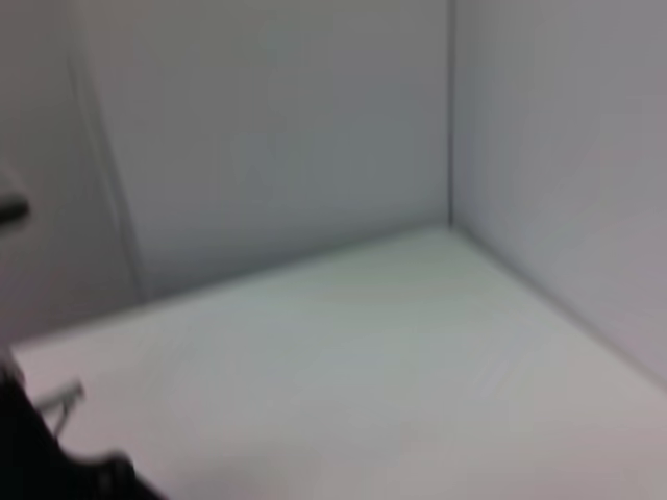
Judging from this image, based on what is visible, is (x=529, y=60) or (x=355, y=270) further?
(x=355, y=270)

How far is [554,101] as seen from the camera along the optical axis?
57.8 centimetres

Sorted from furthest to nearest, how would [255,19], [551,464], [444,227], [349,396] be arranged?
[444,227] → [255,19] → [349,396] → [551,464]

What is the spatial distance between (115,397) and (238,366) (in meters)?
0.12

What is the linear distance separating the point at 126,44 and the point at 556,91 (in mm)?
462

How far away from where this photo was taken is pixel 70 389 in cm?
66.6

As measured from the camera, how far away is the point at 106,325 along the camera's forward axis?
2.554 ft

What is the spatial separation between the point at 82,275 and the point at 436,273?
0.55m

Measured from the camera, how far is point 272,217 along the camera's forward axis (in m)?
0.84

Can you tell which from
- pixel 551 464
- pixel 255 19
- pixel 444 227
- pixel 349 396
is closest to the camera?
pixel 551 464

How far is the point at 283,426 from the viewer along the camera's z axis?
564mm

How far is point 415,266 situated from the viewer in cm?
80.2

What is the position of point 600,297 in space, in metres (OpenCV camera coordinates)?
(0.239, 0.042, 0.584)

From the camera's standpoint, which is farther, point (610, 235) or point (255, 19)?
point (255, 19)

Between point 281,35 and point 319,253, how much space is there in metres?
0.29

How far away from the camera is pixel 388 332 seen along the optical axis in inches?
26.58

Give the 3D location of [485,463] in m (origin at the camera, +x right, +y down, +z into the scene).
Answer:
(0.112, 0.164, 0.492)

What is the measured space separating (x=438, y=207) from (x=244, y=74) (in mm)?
318

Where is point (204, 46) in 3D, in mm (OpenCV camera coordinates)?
(-155, -235, 728)

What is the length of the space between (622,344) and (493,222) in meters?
0.23

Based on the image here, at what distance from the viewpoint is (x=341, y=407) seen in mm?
576

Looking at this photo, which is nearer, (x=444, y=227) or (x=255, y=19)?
(x=255, y=19)

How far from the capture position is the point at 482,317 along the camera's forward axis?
676 mm
